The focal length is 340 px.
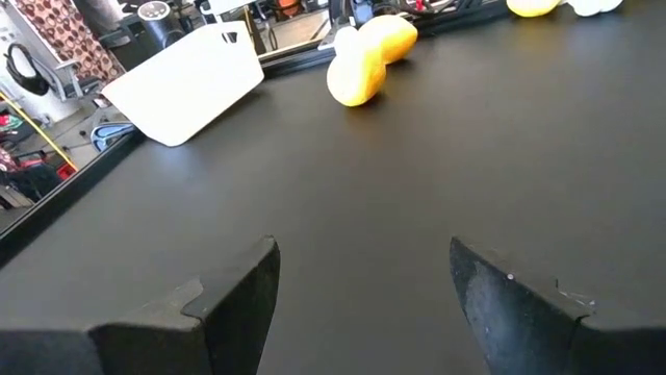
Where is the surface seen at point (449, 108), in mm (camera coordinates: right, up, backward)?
(101, 73, -301)

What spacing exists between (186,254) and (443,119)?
0.238 m

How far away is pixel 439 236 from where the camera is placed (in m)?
0.193

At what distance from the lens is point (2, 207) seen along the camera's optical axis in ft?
8.362

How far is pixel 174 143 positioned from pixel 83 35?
4.351 metres

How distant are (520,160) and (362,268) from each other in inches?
5.01

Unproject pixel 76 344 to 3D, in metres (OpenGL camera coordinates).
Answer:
(-0.029, -0.017, -0.037)

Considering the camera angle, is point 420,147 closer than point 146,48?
Yes

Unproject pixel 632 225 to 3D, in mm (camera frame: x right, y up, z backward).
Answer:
(144, -17, -162)

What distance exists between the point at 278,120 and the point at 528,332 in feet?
1.223

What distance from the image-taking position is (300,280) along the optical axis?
20.1 centimetres

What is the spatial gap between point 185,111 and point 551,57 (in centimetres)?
40.8

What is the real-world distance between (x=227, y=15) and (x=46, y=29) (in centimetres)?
378.3

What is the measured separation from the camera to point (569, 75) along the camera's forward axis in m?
0.282

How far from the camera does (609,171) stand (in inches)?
7.54

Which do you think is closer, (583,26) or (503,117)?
(503,117)

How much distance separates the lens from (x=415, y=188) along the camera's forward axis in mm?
233

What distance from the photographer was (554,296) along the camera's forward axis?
66mm

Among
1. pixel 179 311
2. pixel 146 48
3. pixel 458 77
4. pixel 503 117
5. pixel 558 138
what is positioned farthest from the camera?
pixel 146 48

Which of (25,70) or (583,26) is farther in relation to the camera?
(25,70)

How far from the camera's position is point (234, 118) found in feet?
1.516

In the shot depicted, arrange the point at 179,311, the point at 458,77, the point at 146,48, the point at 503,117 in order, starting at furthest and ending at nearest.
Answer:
the point at 146,48 → the point at 458,77 → the point at 503,117 → the point at 179,311

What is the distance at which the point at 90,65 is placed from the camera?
3670 mm
